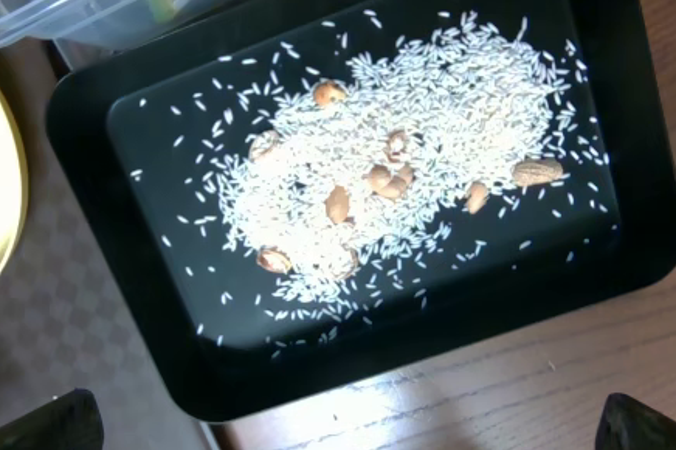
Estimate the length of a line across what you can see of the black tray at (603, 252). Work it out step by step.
Physical span ≈ 27.6 cm
Edge pixels: (104, 252), (652, 73)
Span in pixels = √((652 − 104)² + (252 − 73)²) = 576 px
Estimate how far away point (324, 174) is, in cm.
27.3
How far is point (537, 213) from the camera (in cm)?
27.8
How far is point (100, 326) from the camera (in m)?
0.296
